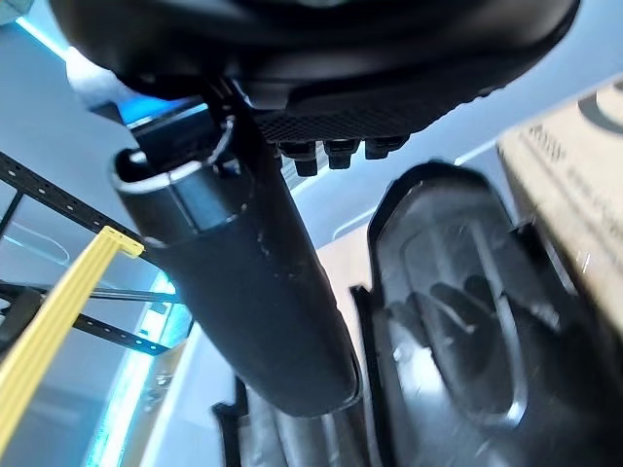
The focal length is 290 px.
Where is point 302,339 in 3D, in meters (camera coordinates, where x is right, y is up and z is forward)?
(-0.002, -0.023, 0.071)

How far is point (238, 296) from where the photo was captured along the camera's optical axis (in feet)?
0.20

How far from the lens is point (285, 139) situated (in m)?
0.07

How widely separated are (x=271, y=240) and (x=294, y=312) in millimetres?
19

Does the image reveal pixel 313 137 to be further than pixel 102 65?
Yes

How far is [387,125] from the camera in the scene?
0.217 feet

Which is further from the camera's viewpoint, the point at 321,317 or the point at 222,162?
the point at 321,317

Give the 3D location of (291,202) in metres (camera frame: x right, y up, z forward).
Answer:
(-0.004, 0.009, 0.067)

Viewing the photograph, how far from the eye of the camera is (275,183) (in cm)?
6.2

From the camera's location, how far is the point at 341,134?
0.07m

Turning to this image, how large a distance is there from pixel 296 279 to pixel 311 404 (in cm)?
4.2

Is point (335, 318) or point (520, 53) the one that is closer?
point (520, 53)

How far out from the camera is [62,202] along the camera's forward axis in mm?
769

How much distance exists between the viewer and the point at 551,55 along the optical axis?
28.4cm

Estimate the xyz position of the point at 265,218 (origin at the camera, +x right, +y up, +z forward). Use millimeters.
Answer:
(-9, 5, 58)

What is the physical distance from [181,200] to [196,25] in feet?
0.08

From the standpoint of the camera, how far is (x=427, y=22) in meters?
0.04

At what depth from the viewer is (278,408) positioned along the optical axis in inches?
3.31

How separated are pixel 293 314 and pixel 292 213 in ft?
0.08
